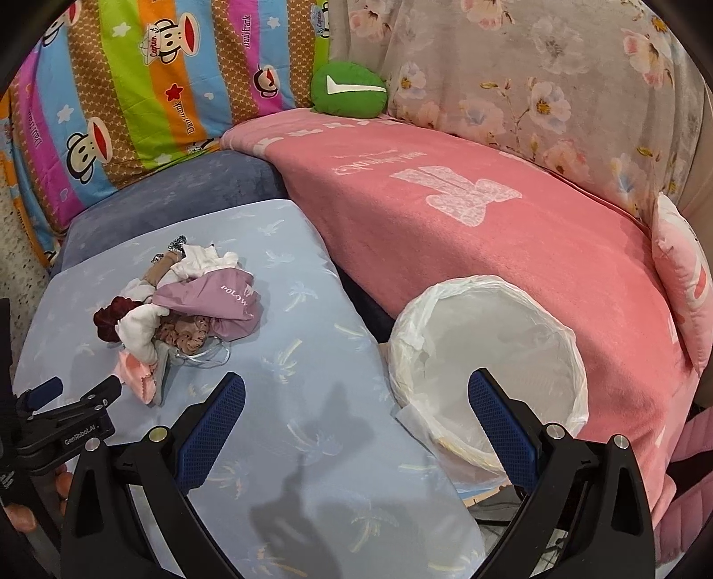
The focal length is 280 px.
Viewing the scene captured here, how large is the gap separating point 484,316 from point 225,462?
0.371 m

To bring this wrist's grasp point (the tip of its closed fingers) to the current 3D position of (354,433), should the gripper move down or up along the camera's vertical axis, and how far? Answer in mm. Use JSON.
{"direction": "down", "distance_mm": 81}

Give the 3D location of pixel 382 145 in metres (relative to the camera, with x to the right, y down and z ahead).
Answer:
(0.068, -0.430, 0.685)

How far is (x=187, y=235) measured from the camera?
424 millimetres

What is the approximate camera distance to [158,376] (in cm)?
22.5

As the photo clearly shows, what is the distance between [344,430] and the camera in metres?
0.225

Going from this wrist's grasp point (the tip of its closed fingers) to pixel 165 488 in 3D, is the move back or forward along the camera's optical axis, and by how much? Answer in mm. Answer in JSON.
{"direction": "back", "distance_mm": 85}

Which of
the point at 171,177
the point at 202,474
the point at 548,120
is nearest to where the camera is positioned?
the point at 202,474

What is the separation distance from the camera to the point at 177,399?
228 mm

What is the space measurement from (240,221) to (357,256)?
24.9 centimetres

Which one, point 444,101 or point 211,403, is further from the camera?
point 444,101

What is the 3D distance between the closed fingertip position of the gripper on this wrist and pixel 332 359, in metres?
0.151

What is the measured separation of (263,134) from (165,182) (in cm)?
36.6

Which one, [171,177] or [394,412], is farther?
[171,177]

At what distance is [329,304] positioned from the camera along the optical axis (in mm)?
328

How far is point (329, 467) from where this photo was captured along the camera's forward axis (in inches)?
7.91

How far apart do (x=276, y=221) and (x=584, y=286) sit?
0.524 metres

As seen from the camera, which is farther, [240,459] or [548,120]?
[548,120]

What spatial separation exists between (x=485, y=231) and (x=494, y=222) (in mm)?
46

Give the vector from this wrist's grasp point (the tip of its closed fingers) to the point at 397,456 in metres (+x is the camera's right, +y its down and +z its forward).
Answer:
(0.033, 0.098, 0.080)

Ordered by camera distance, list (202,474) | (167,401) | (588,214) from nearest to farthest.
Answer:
(202,474)
(167,401)
(588,214)

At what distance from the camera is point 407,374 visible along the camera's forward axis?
247 millimetres

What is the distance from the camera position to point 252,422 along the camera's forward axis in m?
0.224

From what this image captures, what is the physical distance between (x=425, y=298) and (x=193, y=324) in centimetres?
26.7

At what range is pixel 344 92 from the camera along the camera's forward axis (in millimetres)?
947

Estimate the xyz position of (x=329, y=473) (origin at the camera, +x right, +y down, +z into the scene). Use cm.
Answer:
(-2.4, 14.5, 19.7)

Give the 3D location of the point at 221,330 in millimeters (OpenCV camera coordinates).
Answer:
(-142, 32, 261)
